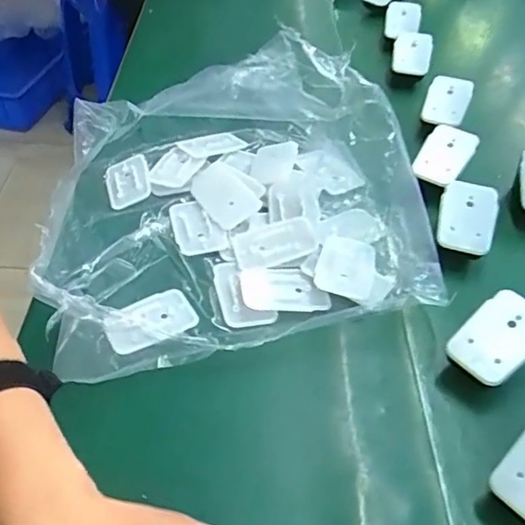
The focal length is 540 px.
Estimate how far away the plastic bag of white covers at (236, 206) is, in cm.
45.5
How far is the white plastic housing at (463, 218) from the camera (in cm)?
45.5
